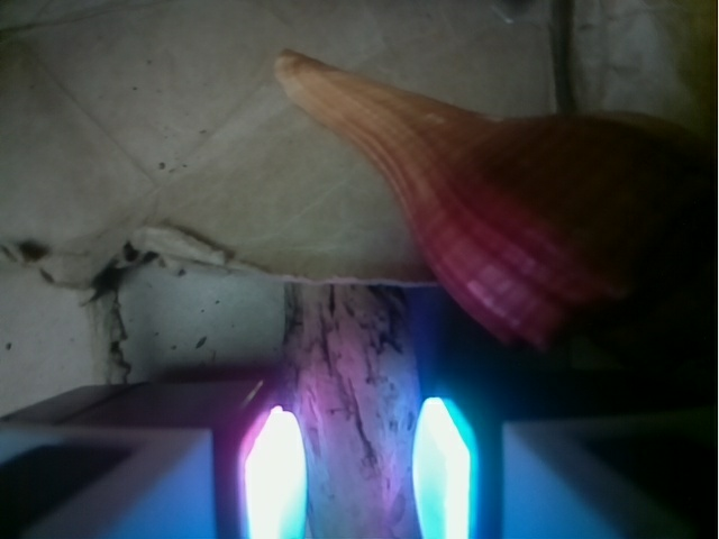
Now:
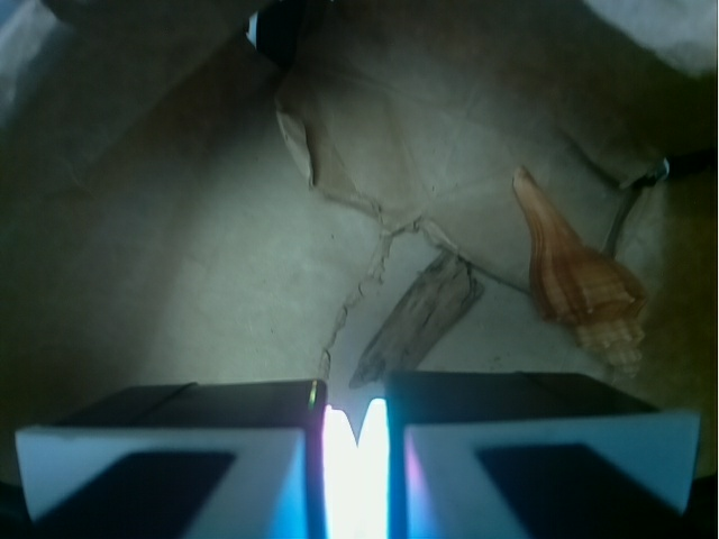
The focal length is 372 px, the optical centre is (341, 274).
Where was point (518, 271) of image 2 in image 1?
[392, 249]
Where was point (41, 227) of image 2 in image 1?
out of view
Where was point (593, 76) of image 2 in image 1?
out of view
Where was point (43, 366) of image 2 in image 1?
out of view
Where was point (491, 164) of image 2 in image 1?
[255, 60]
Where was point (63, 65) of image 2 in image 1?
out of view
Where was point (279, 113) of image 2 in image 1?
out of view
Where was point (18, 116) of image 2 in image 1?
out of view
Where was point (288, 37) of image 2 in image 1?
out of view
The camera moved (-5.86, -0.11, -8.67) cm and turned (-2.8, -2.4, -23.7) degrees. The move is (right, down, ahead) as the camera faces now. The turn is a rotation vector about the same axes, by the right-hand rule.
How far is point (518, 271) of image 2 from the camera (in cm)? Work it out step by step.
Match in image 1: (392, 249)
Lens distortion: small
Corrected for the turn = (392, 249) rotated by (2.8, 2.4, 23.7) degrees = (417, 257)
Shift in x = 417 - 518 = -101 px
Pixels from centre = 417 - 341 = 76 px
Depth = (focal length * move right - pixels from centre * move ahead) / shift = (372 * (-5.86) - 76 * (-8.67)) / (-101) = (-2179.92 - (-658.92)) / (-101) = -1521 / (-101) = 15.1 cm
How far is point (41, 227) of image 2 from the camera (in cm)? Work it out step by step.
Match in image 1: out of view, so can't triangulate
Depth by eye ≈ 11.1 cm
